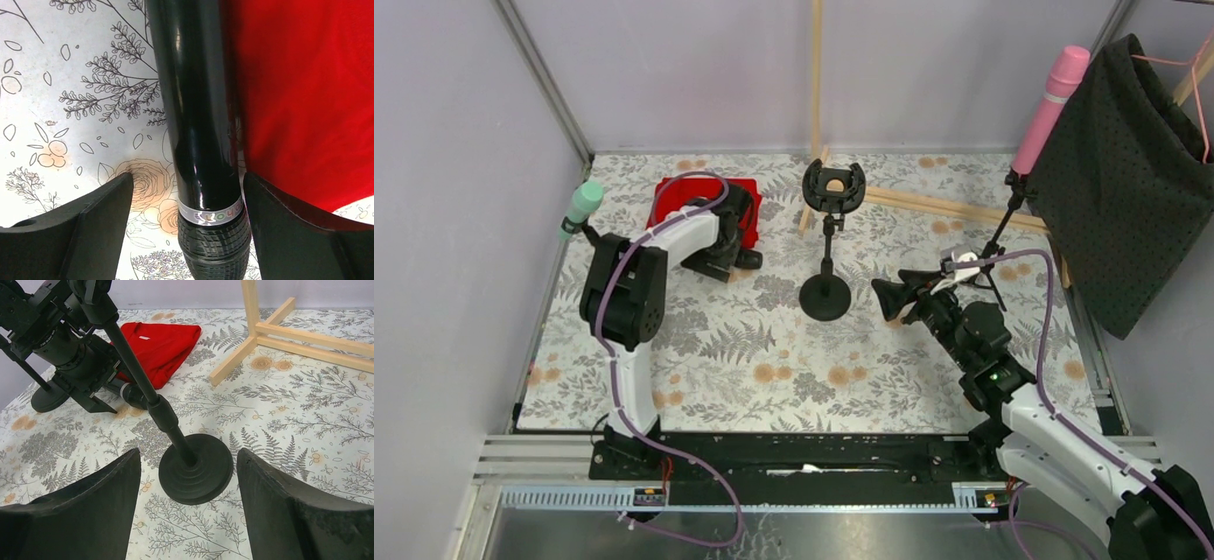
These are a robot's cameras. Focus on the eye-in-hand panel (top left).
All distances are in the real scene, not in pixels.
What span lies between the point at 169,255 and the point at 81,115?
12.3 centimetres

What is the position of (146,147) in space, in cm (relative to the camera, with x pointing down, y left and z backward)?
(0.4, 2.3, -14.6)

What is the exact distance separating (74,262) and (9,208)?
9.7 centimetres

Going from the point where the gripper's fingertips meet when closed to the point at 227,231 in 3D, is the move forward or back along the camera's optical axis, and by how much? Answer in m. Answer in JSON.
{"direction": "back", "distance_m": 0.021}

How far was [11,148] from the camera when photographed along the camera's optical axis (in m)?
0.129

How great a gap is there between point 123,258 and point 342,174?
15.5 cm

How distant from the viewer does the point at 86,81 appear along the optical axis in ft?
0.406

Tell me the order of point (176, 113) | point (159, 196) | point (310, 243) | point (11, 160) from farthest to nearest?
point (159, 196) → point (11, 160) → point (176, 113) → point (310, 243)

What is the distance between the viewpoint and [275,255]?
0.093 metres

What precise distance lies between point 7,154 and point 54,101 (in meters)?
0.038

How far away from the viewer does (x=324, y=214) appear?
83mm

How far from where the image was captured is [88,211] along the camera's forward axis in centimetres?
8.5

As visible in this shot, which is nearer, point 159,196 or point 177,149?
point 177,149

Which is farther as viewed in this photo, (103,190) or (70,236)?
(103,190)

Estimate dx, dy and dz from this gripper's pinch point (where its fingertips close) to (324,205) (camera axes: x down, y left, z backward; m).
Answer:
(0.019, -0.082, -0.001)

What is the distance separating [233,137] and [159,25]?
5.8 cm

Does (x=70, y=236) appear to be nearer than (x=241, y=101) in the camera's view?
Yes

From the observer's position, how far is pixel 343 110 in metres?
0.133

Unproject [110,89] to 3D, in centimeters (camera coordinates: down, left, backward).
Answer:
(-2.5, 3.9, -12.8)

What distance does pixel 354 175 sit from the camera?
146 millimetres

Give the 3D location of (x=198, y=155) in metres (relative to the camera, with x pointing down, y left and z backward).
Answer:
(0.007, -0.005, -0.111)

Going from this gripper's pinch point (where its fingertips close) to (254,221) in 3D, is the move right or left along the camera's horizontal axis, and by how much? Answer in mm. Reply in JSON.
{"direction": "right", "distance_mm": 32}

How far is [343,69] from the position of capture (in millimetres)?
125

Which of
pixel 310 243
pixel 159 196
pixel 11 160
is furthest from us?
pixel 159 196

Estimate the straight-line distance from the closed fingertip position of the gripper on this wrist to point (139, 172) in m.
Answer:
0.030

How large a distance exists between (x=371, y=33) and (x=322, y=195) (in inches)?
3.58

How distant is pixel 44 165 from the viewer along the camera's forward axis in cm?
13.7
